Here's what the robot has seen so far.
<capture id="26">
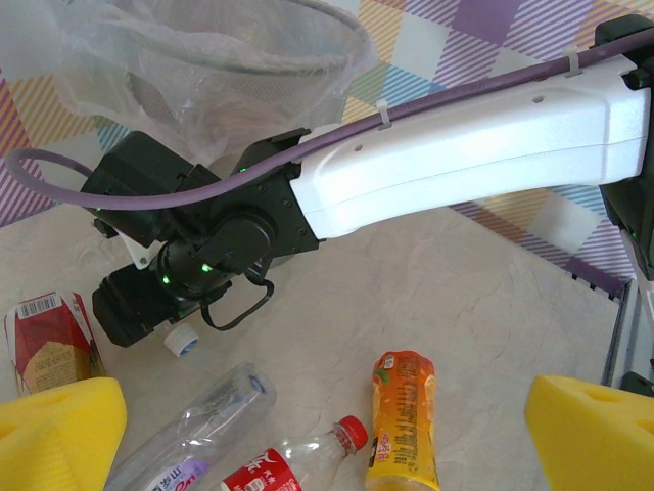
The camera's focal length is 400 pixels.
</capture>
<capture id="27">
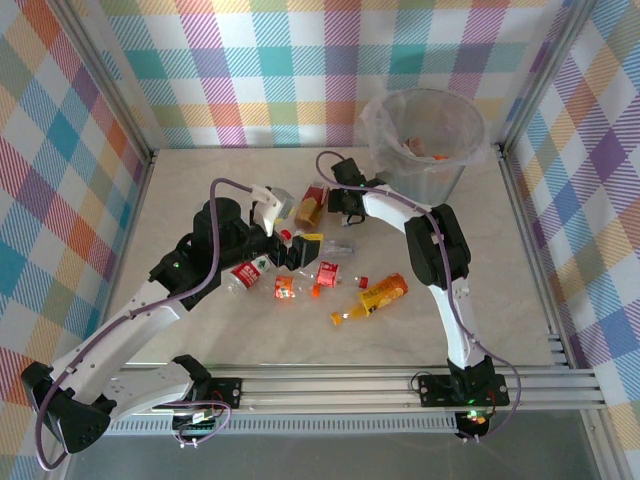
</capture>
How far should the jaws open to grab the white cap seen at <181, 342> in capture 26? 3.2 centimeters
